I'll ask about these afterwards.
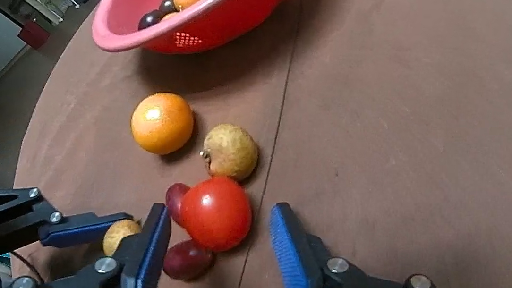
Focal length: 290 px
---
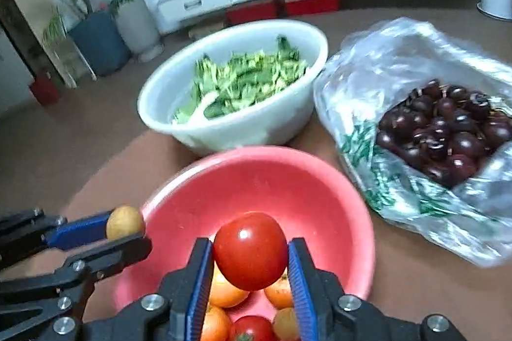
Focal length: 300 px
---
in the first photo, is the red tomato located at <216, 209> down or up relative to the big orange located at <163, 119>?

Down

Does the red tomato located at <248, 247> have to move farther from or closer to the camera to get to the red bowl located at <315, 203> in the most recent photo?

Farther

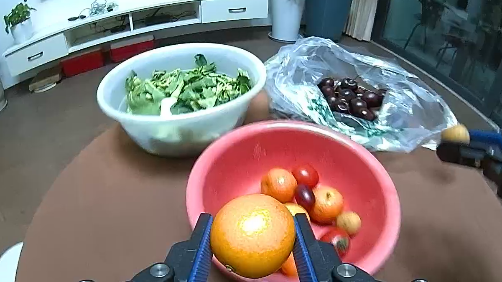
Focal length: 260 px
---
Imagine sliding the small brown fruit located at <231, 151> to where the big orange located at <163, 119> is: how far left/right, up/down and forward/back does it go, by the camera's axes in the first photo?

3.5 cm left, then 1.6 cm up, then 2.5 cm forward

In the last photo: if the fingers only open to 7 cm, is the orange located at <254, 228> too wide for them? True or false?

False

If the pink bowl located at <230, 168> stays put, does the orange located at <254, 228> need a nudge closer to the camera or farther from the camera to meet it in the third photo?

Farther

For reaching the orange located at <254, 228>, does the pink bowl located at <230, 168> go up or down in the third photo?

Down

